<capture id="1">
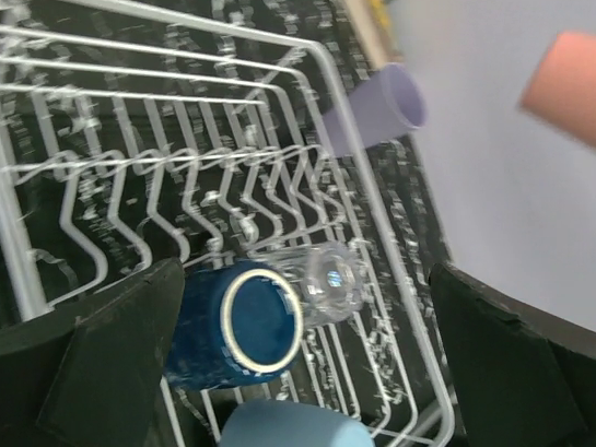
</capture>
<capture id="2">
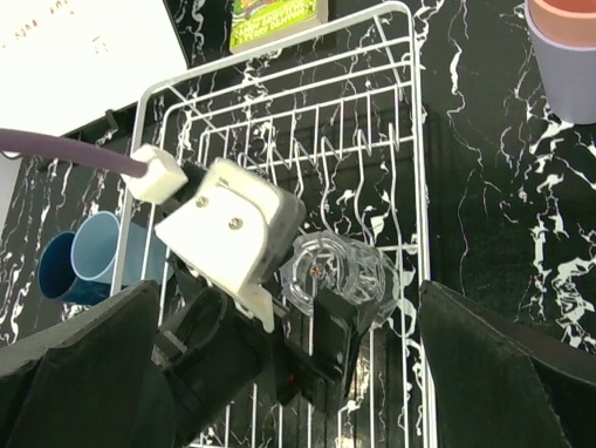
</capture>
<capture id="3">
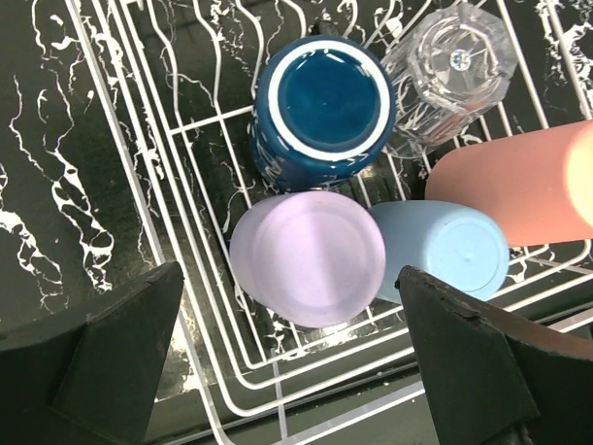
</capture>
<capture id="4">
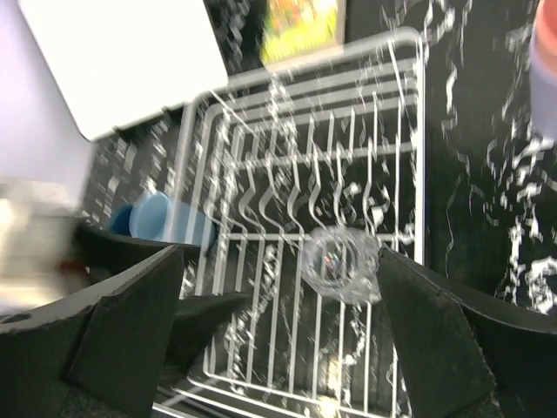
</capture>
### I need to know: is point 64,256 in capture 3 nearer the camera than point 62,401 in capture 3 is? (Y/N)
N

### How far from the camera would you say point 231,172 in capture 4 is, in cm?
56.0 cm

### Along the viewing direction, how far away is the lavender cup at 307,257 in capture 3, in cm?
16.5 cm

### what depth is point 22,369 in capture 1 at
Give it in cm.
6.7 cm

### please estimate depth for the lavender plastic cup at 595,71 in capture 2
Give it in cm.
31.5 cm

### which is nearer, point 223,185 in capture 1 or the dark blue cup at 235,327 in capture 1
the dark blue cup at 235,327 in capture 1

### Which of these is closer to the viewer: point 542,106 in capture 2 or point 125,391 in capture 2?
point 125,391 in capture 2

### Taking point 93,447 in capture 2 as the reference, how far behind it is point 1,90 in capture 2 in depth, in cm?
63.6 cm

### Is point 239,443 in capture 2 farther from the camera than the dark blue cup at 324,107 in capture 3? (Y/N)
Y

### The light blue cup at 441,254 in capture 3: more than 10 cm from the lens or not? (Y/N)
Y

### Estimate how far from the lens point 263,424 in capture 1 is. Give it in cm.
32.2 cm

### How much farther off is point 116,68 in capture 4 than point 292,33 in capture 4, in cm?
11.9 cm

